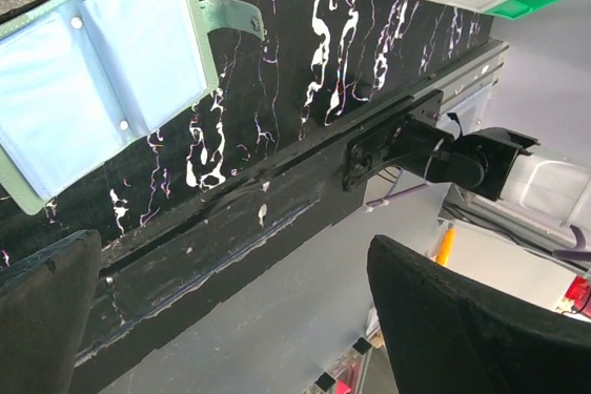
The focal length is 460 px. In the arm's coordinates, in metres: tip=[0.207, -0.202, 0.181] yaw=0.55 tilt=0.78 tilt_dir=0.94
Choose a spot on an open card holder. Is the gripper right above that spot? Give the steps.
Open card holder: at (75, 65)
Going straight down, the gripper lands at: (37, 95)
Gap right in the image ~ 0.024 m
Gap up in the image ~ 0.010 m
Image right, in the arm's axes = (cos(yaw), sin(yaw)) = (cos(0.55), sin(0.55)) = (0.853, 0.523)
Image up, in the arm's axes = (-sin(yaw), cos(yaw)) = (-0.523, 0.853)
Move = gap right * image right + gap up * image up = 0.024 * (0.853, 0.523) + 0.010 * (-0.523, 0.853) = (0.015, 0.021) m
New position = tip + move = (0.207, -0.202) + (0.015, 0.021) = (0.222, -0.181) m
Length of the move = sqrt(0.015**2 + 0.021**2) = 0.026 m
Lined up (within 0.02 m)? 0.026 >= 0.02, so no
